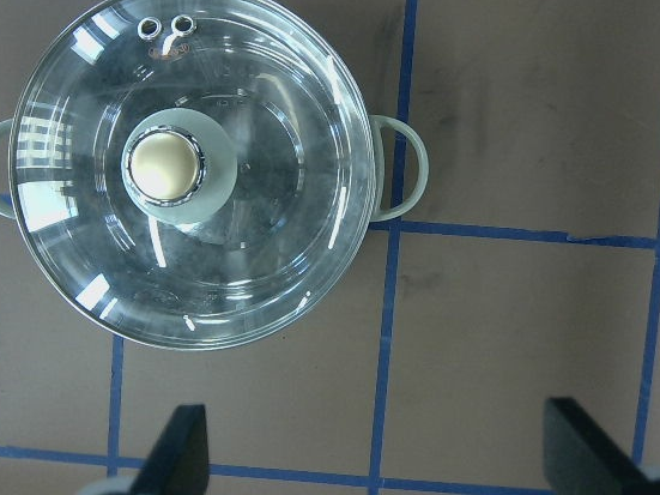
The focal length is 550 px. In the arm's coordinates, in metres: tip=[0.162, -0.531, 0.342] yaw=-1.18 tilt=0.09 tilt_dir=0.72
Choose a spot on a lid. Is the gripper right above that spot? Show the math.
Lid: pixel (192, 170)
Spot straight below the gripper: (356, 270)
Gap right in the picture ≈ -0.091 m
Gap up in the picture ≈ 0.080 m
Picture right, in the arm's axes = (cos(yaw), sin(yaw)) = (cos(-1.18), sin(-1.18)) = (0.381, -0.925)
Picture up, in the arm's axes = (-sin(yaw), cos(yaw)) = (0.925, 0.381)
Move = gap right · picture right + gap up · picture up = -0.091 · (0.381, -0.925) + 0.080 · (0.925, 0.381) = (0.039, 0.115) m
Goal = tip + move = (0.162, -0.531) + (0.039, 0.115) = (0.201, -0.416) m
Distance to move = √(0.039² + 0.115²) = 0.121 m
Lined up (within 0.02 m)? 0.121 ≥ 0.02, so no
